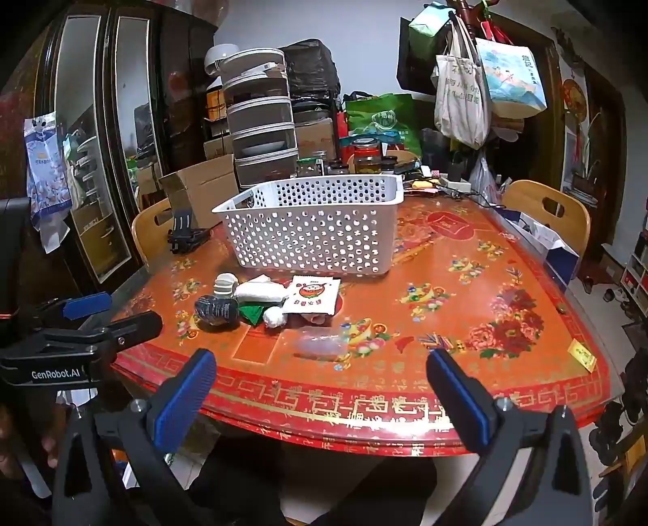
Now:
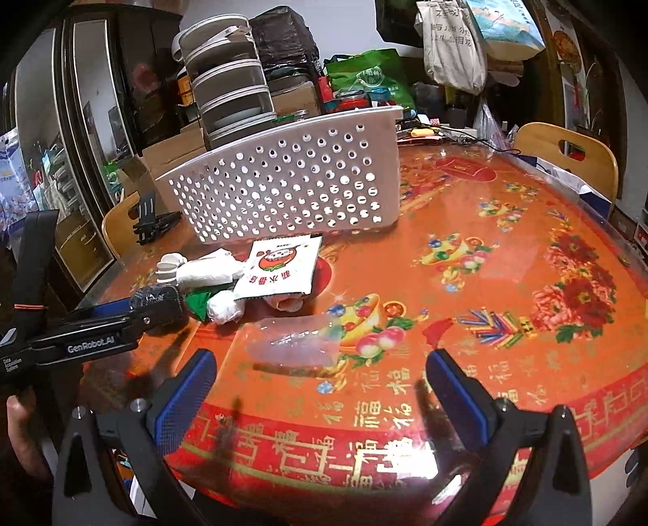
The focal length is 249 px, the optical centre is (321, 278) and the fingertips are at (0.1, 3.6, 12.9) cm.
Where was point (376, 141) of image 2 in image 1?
[382, 222]
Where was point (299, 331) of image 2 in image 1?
[323, 336]
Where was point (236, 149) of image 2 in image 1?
[287, 209]
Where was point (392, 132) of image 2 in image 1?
[392, 216]
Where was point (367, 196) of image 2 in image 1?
[371, 254]
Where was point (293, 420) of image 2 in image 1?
[320, 384]
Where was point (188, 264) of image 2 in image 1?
[245, 284]
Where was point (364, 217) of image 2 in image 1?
[366, 267]
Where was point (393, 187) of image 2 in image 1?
[389, 249]
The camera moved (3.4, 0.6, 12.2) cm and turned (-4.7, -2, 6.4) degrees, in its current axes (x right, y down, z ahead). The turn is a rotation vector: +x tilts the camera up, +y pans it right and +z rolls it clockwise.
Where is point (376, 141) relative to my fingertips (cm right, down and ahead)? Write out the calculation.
Same point in image 1: (382, 222)
Lens distortion: too large to triangulate
Depth ~ 18.3 cm
Right of the camera ~ 4.6 cm
Down from the camera ~ -11.5 cm
Offset = (right, down, depth) - fingertips = (4.6, -11.5, 18.3) - (0.1, 3.6, 12.9) = (4.5, -15.1, 5.4) cm
Would the fingertips close on that exact spot? no
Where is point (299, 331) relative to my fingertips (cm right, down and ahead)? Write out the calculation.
Same point in image 1: (323, 336)
Lens distortion: small
Without the rotation = (323, 336) rotated by (4.7, 2, -6.4) degrees = (337, 314)
Disparity in x = 337 - 299 = 38 px
Pixels from centre = 337 - 321 = 16 px
Depth = (focal length * move right - pixels from centre * move ahead) / disparity = (249 * 3.4 - 16 * 12.2) / 38 = (846.6 - 195.2) / 38 = 651.4 / 38 = 17.1 cm
Right of the camera = (x - centre x) * depth / focal length = (299 - 321) * 17.1 / 249 = -1.5 cm
Down from the camera = (y - centre y) * depth / focal length = (331 - 278) * 17.1 / 249 = 3.6 cm
Offset = (right, down, depth) - fingertips = (-1.5, 3.6, 17.1) - (0.1, 3.6, 12.9) = (-1.6, 0.0, 4.2) cm
Would the fingertips close on that exact spot? no
